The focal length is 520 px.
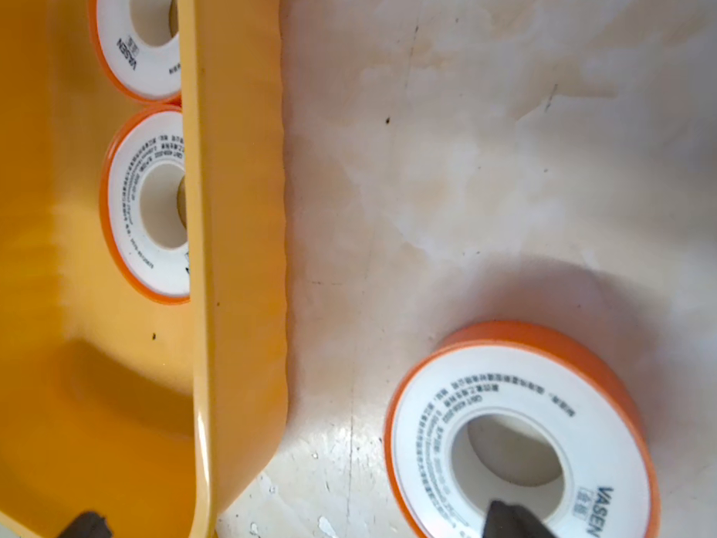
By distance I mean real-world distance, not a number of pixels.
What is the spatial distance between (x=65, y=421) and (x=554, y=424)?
227 millimetres

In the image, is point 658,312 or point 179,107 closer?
point 658,312

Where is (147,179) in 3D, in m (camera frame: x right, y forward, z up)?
(-0.087, 0.203, 0.035)

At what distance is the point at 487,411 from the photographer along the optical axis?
15.6 centimetres

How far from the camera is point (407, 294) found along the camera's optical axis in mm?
187

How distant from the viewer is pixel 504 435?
178 mm

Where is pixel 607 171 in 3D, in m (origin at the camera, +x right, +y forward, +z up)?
(0.070, 0.157, 0.027)

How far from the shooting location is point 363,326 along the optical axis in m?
0.196

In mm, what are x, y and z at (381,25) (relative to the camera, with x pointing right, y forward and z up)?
(7, 177, 79)

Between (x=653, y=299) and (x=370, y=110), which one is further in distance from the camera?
(x=370, y=110)

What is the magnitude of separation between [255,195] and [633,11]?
120 mm

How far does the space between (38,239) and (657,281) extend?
0.264m

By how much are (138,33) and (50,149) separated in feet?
0.311

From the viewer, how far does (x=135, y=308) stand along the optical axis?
24.5 cm

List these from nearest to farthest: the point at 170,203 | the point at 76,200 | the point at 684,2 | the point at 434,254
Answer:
the point at 684,2 < the point at 434,254 < the point at 170,203 < the point at 76,200

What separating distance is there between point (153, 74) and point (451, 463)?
0.553 feet

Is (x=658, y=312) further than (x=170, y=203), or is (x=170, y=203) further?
(x=170, y=203)

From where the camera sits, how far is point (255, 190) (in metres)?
0.171

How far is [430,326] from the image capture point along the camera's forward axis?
0.186m

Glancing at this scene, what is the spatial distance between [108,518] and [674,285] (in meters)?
0.210

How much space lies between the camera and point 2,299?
0.235 m

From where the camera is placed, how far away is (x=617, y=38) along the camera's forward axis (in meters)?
0.151

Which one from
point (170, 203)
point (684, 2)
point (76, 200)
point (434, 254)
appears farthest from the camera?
point (76, 200)
